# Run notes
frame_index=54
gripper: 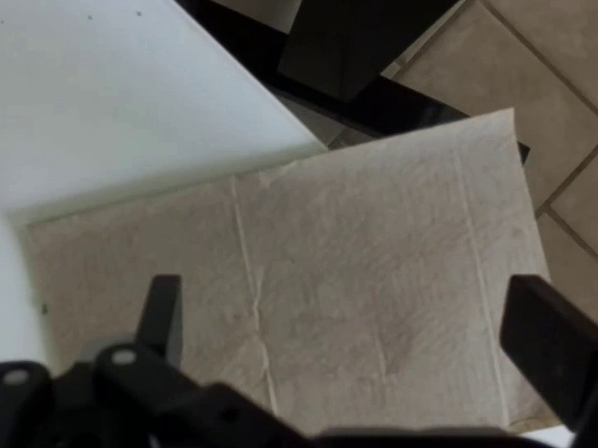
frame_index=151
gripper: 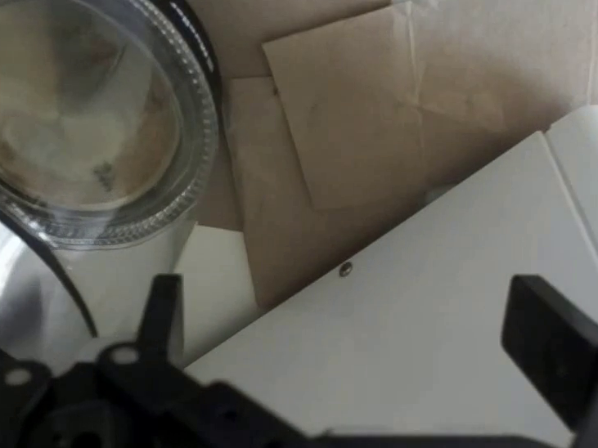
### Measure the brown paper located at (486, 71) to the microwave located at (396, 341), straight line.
5.2 inches

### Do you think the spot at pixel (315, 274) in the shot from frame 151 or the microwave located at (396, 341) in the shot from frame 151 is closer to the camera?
the microwave located at (396, 341) in the shot from frame 151

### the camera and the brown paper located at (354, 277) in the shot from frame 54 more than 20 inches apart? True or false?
false

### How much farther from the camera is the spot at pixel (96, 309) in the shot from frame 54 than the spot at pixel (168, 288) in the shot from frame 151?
1.8 inches

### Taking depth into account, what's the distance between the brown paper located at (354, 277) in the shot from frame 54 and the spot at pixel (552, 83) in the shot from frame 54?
34.5 inches

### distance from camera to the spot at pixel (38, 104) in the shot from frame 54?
7.3 inches

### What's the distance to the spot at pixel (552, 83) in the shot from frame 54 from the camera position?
38.0 inches

